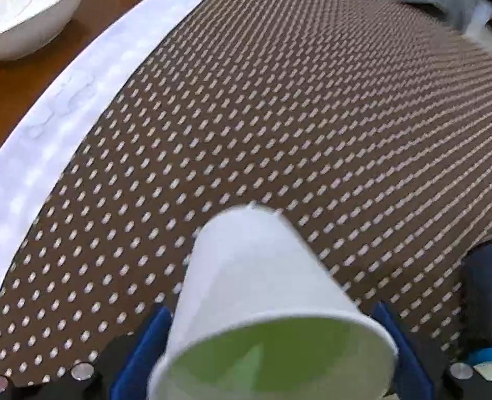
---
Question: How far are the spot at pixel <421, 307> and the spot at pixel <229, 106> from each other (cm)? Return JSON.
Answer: {"estimate_cm": 19.7}

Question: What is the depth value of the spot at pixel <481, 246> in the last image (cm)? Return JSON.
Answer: {"estimate_cm": 15.7}

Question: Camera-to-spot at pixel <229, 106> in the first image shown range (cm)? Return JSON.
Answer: {"estimate_cm": 23.8}

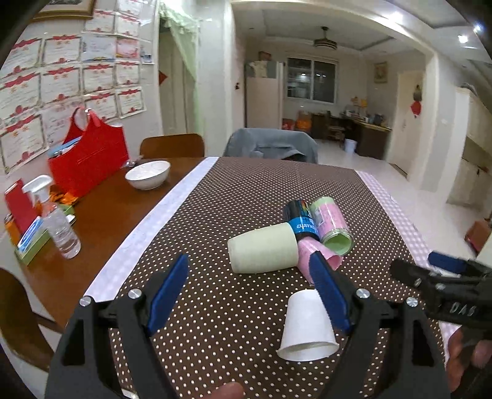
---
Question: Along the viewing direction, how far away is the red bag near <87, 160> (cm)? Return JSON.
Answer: {"estimate_cm": 56.6}

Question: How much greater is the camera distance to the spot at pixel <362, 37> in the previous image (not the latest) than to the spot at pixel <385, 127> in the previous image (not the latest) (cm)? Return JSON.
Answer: {"estimate_cm": 7.3}

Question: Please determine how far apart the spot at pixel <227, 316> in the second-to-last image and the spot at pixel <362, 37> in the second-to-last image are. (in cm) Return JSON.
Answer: {"estimate_cm": 35.5}

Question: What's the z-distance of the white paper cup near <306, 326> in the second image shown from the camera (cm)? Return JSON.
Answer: {"estimate_cm": 17.5}

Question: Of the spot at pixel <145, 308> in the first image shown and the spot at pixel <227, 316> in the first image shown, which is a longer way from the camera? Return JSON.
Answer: {"estimate": "spot at pixel <145, 308> in the first image shown"}

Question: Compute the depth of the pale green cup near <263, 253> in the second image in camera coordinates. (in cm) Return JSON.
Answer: {"estimate_cm": 28.3}

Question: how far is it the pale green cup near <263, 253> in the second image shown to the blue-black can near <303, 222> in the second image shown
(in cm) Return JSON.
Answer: {"estimate_cm": 8.6}

